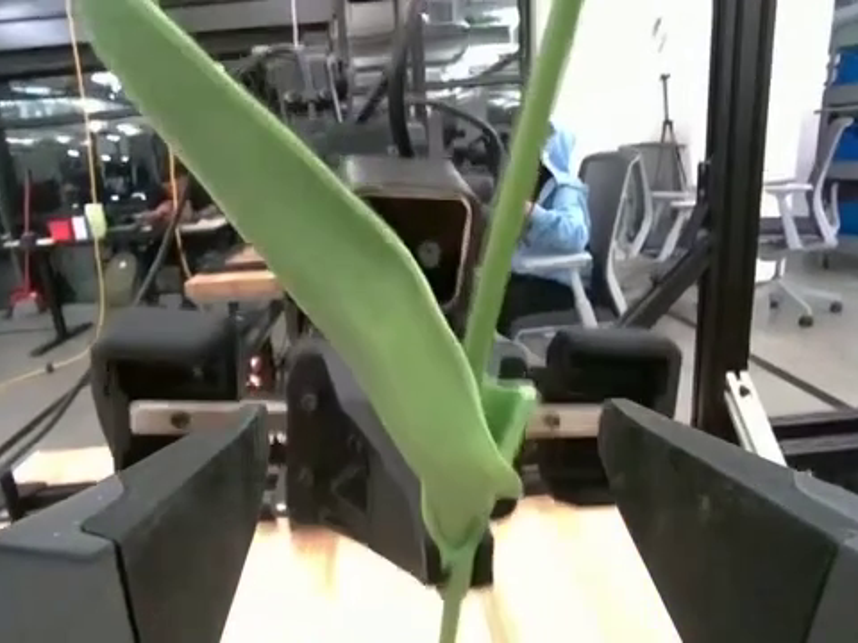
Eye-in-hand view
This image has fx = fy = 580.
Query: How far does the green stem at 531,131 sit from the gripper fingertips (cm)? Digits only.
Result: 5.8
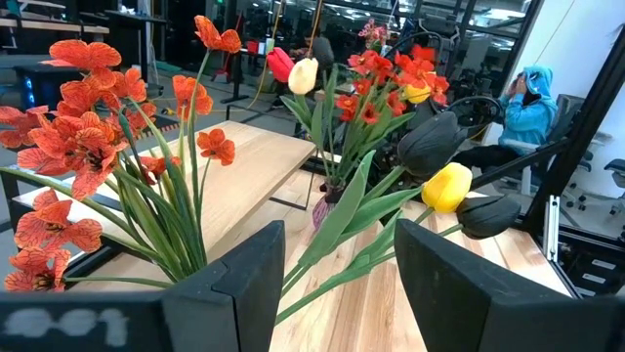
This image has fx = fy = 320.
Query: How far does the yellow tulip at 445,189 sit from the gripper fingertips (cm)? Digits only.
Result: 19.0
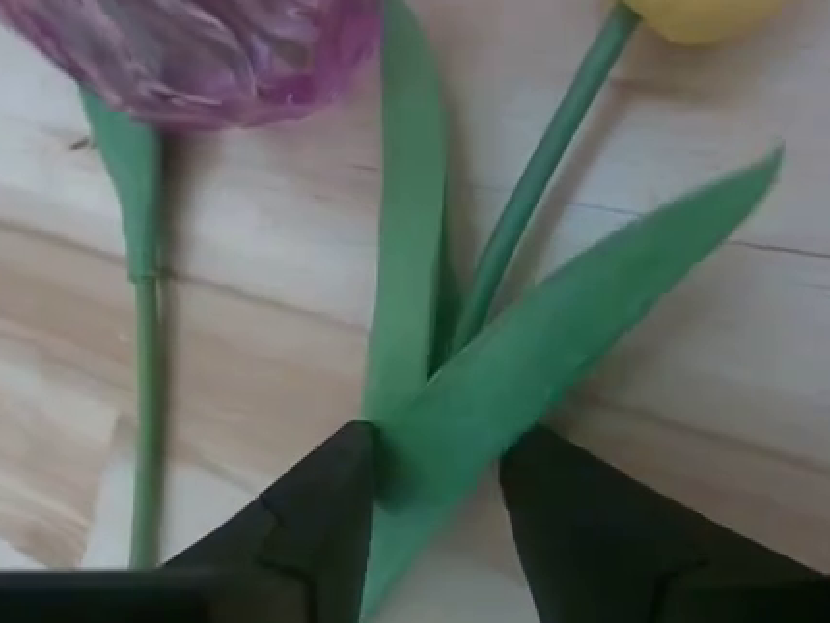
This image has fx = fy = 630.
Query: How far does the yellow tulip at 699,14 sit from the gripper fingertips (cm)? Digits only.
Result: 7.4
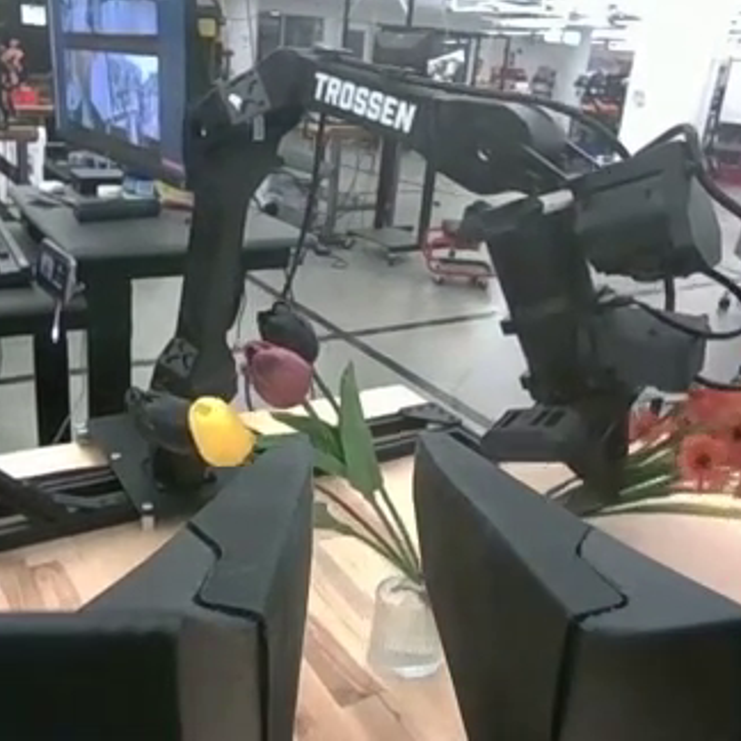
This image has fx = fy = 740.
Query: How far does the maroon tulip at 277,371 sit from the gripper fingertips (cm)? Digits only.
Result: 43.8
